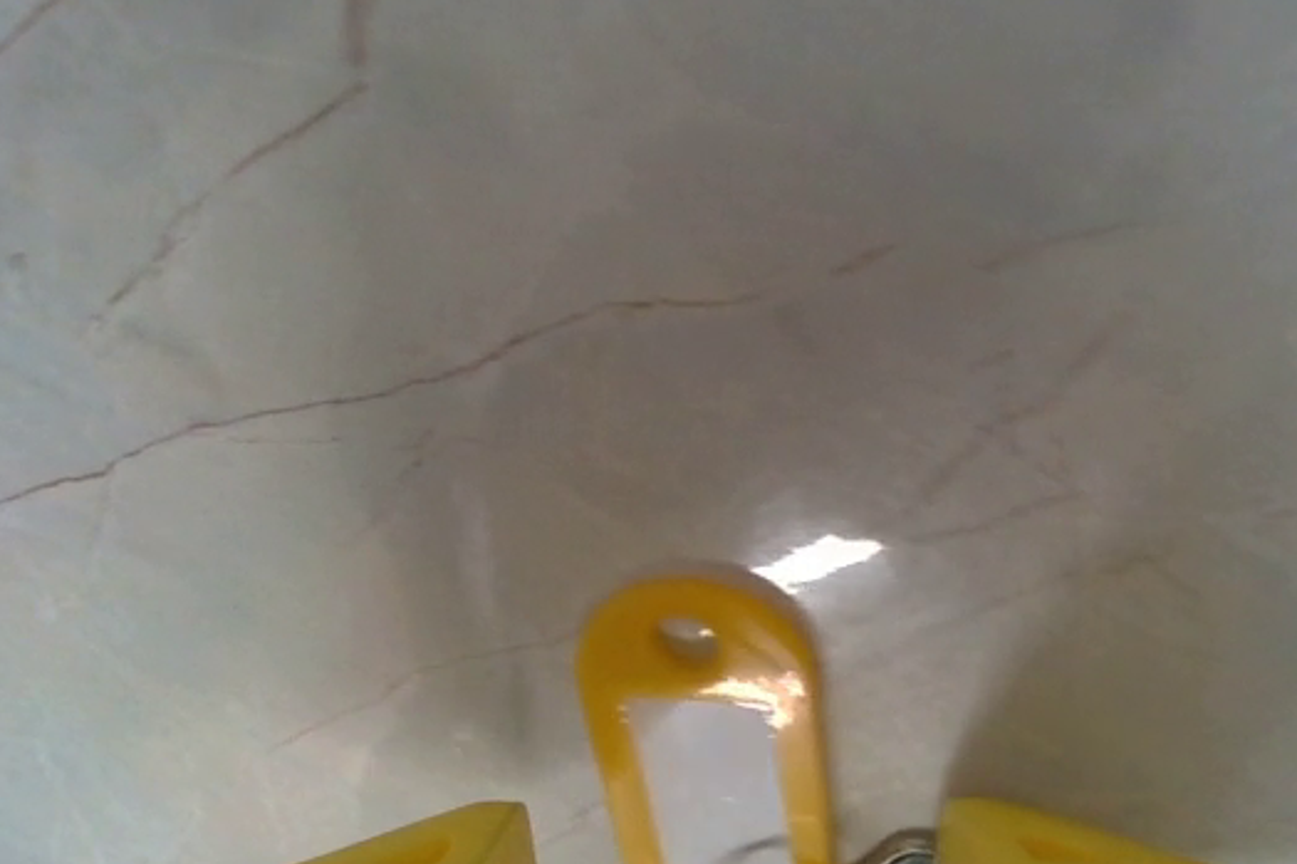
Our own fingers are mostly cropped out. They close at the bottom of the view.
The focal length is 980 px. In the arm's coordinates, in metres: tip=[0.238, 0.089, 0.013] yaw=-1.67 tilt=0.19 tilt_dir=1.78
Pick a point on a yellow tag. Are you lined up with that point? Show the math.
Yellow tag: pixel (696, 667)
Where the gripper would land: (739, 815)
Offset right in the image ~ -0.003 m
Offset up in the image ~ 0.019 m
Image right, in the arm's axes = (cos(yaw), sin(yaw)) = (cos(-1.67), sin(-1.67)) = (-0.099, -0.995)
Image up, in the arm's axes = (-sin(yaw), cos(yaw)) = (0.995, -0.099)
Move = offset right * image right + offset up * image up = -0.003 * (-0.099, -0.995) + 0.019 * (0.995, -0.099) = (0.019, 0.001) m
New position = tip + move = (0.238, 0.089) + (0.019, 0.001) = (0.257, 0.090) m
Length of the move = sqrt(0.019**2 + 0.001**2) = 0.019 m
Lined up (within 0.02 m)? 0.019 < 0.02, so yes
